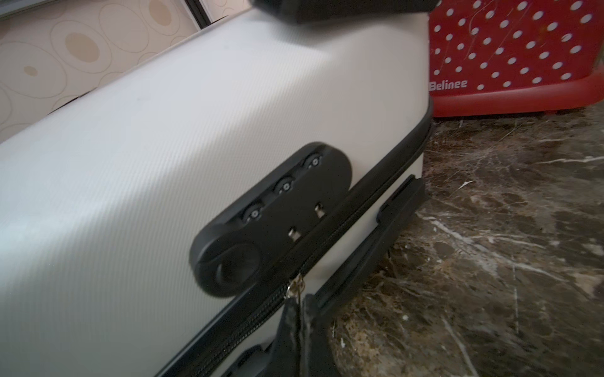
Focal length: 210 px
Q: Has the surface at (504, 98) got more than 10 cm of space between it and the camera?
A: yes
Q: How far is it from the surface at (213, 293) over to the surface at (504, 98) (cm)? Just the number.
A: 35.6
Q: In this picture, how far from the camera is the surface at (213, 293) (cm)? Just the number.
A: 8.8
Q: distance the surface at (487, 361) and the surface at (254, 224)
I need it in cm. Just the number.
A: 18.4
Q: Give an estimate of the distance between the surface at (230, 82) and the surface at (407, 176). I need it in cm. Just the number.
A: 13.6
